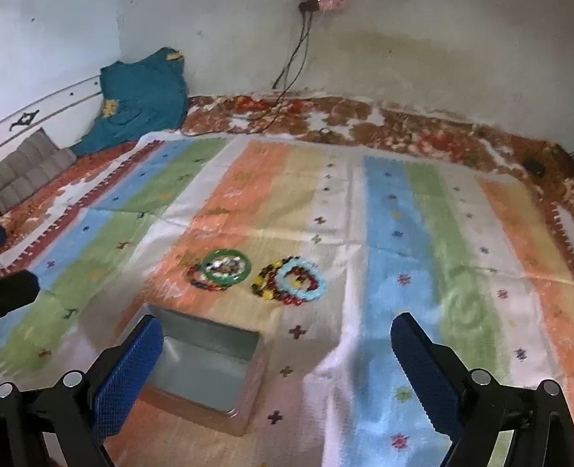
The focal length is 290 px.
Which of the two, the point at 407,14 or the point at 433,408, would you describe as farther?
the point at 407,14

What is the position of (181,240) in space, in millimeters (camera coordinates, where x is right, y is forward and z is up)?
(-180, 471, -11)

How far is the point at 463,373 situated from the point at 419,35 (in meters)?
1.105

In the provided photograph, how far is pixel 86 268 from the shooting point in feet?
1.322

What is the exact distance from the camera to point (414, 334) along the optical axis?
0.092 meters

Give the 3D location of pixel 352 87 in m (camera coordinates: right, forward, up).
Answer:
(0.249, 0.964, 0.549)

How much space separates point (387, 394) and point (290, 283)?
0.201m

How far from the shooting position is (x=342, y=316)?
1.153ft

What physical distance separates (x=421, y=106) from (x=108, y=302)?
112.1cm

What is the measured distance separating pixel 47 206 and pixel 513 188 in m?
1.303

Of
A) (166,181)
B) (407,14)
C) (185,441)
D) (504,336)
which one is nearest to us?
(185,441)

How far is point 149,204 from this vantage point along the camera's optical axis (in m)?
0.554

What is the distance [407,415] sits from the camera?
0.246 m

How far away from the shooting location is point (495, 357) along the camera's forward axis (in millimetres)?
285

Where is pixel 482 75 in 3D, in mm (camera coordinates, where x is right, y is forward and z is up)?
(729, 762, 593)

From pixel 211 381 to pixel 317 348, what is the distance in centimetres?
12.7

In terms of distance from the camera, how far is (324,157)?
2.386 ft

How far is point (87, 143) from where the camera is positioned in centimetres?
81.2

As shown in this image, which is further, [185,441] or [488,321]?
[488,321]

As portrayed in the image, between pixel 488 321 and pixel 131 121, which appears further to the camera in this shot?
pixel 131 121

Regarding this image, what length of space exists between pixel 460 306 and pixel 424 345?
1.156 ft

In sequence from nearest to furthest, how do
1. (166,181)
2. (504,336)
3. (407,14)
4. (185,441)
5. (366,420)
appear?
(185,441)
(366,420)
(504,336)
(166,181)
(407,14)

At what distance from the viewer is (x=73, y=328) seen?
304 mm
